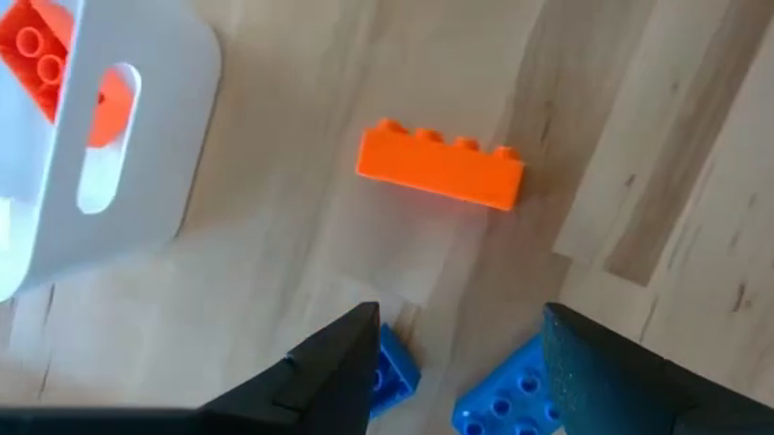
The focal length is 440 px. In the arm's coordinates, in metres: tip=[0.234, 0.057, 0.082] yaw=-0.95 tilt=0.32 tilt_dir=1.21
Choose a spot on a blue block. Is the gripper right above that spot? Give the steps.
Blue block: at (508, 415)
Spot straight below the gripper: (487, 271)
Offset right in the image ~ 0.010 m
Offset up in the image ~ -0.061 m
Image right, in the arm's axes = (cos(yaw), sin(yaw)) = (cos(-0.95), sin(-0.95)) = (0.582, -0.813)
Image up, in the arm's axes = (-sin(yaw), cos(yaw)) = (0.813, 0.582)
Move = offset right * image right + offset up * image up = 0.010 * (0.582, -0.813) + (-0.061) * (0.813, 0.582) = (-0.044, -0.044) m
Target = tip + move = (0.234, 0.057) + (-0.044, -0.044) = (0.190, 0.013) m
Length of the move = sqrt((-0.044)**2 + (-0.044)**2) = 0.062 m
Lined up (within 0.02 m)? 0.062 >= 0.02, so no
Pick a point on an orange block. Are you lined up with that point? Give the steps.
Orange block: at (471, 176)
Spot straight below the gripper: (487, 271)
Offset right in the image ~ -0.005 m
Offset up in the image ~ 0.042 m
Image right, in the arm's axes = (cos(yaw), sin(yaw)) = (cos(-0.95), sin(-0.95)) = (0.582, -0.813)
Image up, in the arm's axes = (-sin(yaw), cos(yaw)) = (0.813, 0.582)
Move = offset right * image right + offset up * image up = -0.005 * (0.582, -0.813) + 0.042 * (0.813, 0.582) = (0.031, 0.029) m
Target = tip + move = (0.234, 0.057) + (0.031, 0.029) = (0.265, 0.086) m
Length of the move = sqrt(0.031**2 + 0.029**2) = 0.042 m
Lined up (within 0.02 m)? 0.042 >= 0.02, so no
